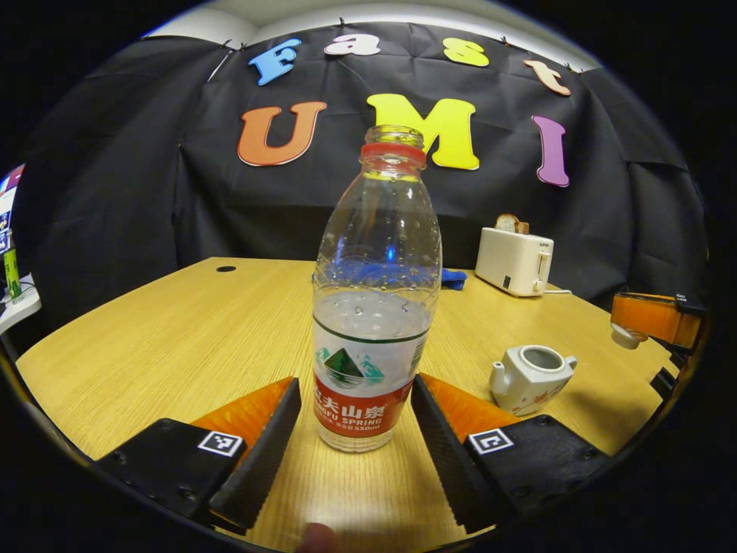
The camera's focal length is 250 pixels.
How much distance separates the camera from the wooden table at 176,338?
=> Roughly 8.9 in
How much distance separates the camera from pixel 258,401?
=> Roughly 4.1 in
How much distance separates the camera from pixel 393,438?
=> Roughly 5.7 in
